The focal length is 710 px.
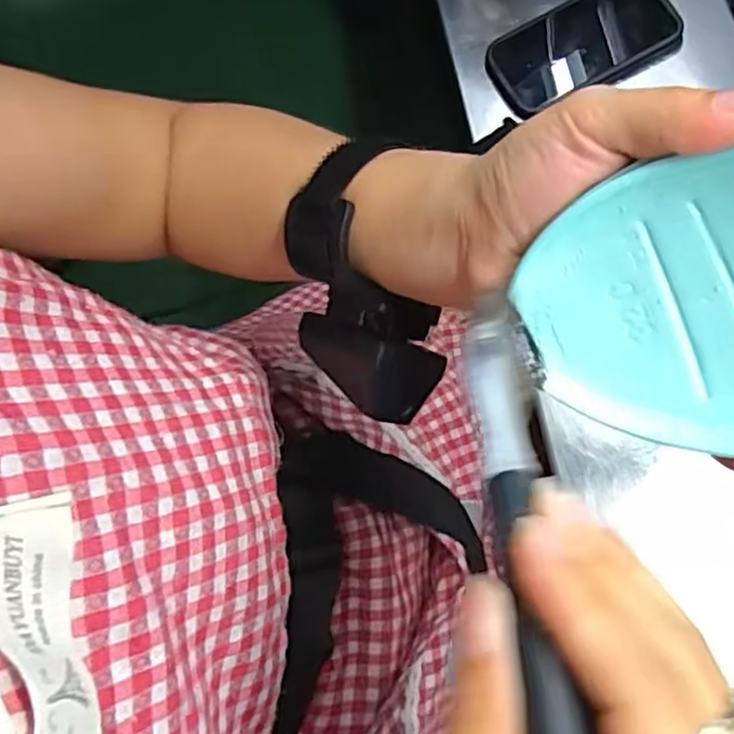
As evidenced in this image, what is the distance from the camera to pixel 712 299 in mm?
179

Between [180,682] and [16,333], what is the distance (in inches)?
4.55

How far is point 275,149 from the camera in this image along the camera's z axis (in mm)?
303

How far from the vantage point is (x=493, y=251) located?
210mm

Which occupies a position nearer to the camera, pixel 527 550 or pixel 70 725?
pixel 527 550

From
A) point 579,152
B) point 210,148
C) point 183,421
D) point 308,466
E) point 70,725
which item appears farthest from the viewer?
point 308,466

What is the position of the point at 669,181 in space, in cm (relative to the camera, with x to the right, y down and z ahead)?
(7.8, -4.8, 17.0)

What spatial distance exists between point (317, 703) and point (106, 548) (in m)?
0.190

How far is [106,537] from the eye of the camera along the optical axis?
224 mm

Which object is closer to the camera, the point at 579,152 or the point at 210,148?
the point at 579,152

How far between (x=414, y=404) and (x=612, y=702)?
5.81 inches

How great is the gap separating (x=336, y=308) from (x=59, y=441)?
0.333ft

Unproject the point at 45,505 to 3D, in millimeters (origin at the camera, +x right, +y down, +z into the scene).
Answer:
(-80, 33, 208)

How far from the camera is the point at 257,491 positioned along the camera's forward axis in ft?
0.955

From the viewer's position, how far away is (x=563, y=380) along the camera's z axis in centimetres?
21.2

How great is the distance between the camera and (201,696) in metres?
0.262

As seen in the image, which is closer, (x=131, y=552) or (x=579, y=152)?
(x=579, y=152)

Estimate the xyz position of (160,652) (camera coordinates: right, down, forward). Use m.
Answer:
(-0.057, 0.079, 0.236)

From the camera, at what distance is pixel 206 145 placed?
0.310 m

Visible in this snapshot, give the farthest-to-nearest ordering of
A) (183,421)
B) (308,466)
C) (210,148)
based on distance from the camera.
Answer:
(308,466), (210,148), (183,421)

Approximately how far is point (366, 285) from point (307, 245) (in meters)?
0.026

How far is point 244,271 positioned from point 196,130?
66 millimetres

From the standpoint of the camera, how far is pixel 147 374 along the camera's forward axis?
0.265 metres
